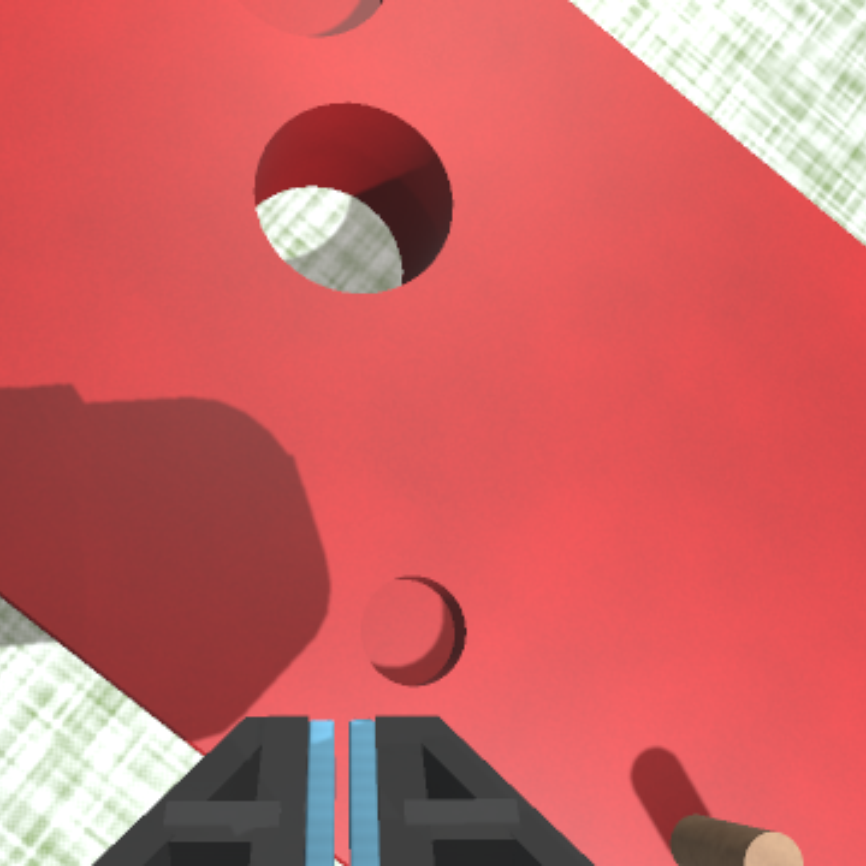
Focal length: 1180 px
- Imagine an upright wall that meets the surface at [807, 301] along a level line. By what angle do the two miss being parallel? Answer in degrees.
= 90
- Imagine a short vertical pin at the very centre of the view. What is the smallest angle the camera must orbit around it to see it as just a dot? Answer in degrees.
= 20
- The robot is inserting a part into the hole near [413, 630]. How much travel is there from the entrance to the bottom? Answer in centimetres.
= 0.7
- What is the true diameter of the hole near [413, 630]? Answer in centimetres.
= 1.7
